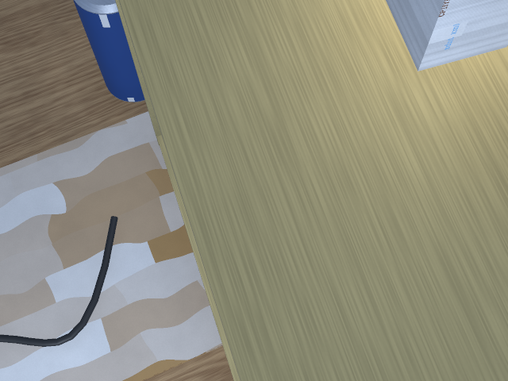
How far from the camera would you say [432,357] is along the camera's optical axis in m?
0.251

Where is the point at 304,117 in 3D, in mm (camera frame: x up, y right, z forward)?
(29, 20, 288)

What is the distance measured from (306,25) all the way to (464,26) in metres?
0.066

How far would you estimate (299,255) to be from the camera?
266 mm

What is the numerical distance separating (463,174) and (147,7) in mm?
148

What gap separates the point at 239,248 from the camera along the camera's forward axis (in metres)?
0.267

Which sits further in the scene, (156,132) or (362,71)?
(156,132)

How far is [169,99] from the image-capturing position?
0.291 meters

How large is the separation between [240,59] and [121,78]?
307 millimetres

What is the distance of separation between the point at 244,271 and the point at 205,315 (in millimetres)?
299

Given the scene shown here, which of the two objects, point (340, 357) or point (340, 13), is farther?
point (340, 13)

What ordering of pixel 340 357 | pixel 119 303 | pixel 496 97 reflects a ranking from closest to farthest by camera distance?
pixel 340 357 → pixel 496 97 → pixel 119 303

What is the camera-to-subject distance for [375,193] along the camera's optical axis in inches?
10.82

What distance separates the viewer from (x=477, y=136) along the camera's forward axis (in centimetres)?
28.4

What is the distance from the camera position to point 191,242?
558 mm

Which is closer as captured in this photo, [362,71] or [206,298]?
[362,71]

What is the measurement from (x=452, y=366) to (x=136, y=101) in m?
0.430

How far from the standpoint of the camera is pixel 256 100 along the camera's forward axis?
0.291 metres

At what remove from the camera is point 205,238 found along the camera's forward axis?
0.269m

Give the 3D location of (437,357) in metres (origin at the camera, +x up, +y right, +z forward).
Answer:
(-0.058, 0.064, 0.251)

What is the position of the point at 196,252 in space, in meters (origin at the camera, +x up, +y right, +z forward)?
(-0.048, -0.044, 0.555)

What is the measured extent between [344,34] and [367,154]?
0.056 m

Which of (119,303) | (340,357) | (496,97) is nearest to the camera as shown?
(340,357)
